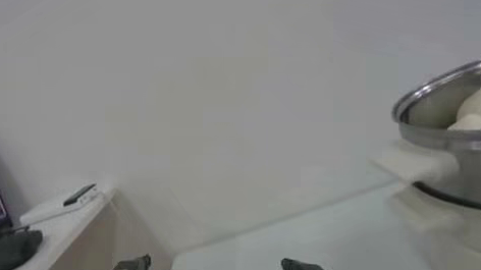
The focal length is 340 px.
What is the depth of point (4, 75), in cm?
69.8
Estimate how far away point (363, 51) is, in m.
0.600
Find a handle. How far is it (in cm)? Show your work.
Position in the image: (414, 163)
Opposite edges: (380, 155), (453, 174)
Size in pixels = sqrt((453 - 380)**2 + (174 - 155)**2) = 75 px
Actual size ~ 7.1 cm
Distance = focal length * actual size / size in pixels = 340 * 7.1 / 75 = 32.2 cm
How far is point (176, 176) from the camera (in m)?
0.717
